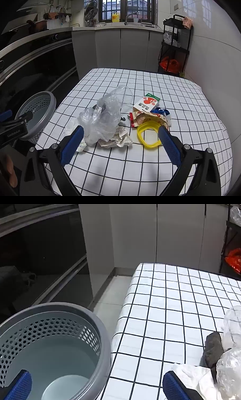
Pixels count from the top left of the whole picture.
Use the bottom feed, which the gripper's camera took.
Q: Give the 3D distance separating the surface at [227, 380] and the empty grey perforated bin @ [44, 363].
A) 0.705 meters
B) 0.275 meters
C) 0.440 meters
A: C
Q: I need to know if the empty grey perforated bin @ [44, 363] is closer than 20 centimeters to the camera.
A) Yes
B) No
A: B
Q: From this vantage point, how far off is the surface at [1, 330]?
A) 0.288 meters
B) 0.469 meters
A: A
